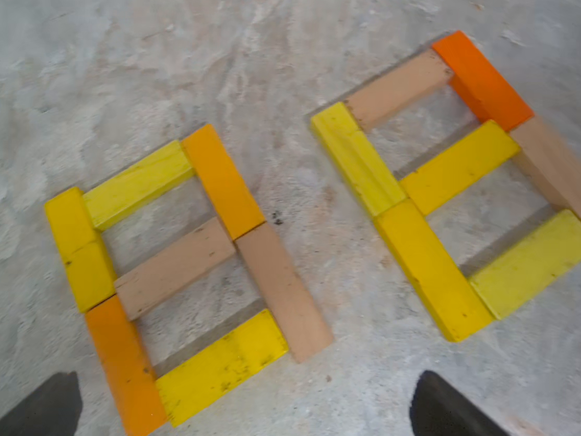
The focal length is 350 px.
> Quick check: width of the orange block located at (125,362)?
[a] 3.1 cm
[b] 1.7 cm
[a]
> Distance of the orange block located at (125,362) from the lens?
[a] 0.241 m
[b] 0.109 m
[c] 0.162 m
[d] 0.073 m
[a]
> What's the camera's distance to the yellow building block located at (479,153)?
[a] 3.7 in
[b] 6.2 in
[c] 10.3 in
[c]
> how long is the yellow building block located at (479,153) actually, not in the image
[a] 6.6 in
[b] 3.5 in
[b]
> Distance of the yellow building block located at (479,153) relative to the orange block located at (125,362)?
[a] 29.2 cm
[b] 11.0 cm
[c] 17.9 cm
[a]
